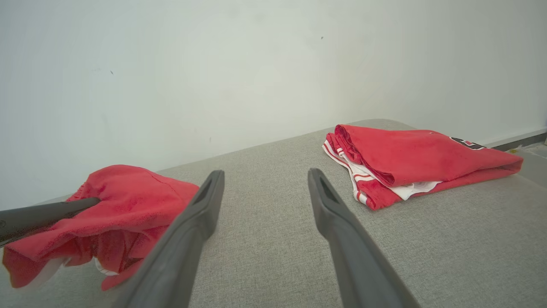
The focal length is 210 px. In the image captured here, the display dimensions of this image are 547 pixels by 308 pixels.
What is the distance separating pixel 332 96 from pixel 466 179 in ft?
1.459

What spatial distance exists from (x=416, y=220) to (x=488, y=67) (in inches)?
30.59

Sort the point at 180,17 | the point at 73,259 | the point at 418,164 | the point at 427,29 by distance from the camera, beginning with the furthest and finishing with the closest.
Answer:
the point at 427,29
the point at 180,17
the point at 418,164
the point at 73,259

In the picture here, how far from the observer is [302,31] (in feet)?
1.792

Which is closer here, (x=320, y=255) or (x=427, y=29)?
(x=320, y=255)

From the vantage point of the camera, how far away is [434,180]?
247 millimetres

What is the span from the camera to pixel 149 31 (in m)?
0.509

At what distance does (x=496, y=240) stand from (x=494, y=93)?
0.799 meters

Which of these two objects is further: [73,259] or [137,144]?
[137,144]

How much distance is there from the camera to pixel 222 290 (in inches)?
7.88

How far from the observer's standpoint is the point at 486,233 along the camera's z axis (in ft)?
0.644

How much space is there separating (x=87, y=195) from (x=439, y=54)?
0.878m

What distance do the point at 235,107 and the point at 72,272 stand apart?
0.498m

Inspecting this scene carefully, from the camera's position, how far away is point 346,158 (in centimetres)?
32.3

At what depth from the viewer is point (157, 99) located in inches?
22.71

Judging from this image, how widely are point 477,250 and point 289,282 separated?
17.6 cm

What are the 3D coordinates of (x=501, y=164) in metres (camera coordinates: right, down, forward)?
(0.284, -0.007, 0.249)

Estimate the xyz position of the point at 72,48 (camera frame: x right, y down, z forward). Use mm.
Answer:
(-511, -309, 503)

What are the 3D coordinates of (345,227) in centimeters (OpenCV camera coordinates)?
(2.6, 2.1, 7.6)

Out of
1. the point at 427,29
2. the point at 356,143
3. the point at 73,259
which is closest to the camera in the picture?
the point at 73,259

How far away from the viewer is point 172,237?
0.232 ft

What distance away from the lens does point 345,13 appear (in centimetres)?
53.8

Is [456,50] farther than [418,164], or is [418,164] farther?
[456,50]
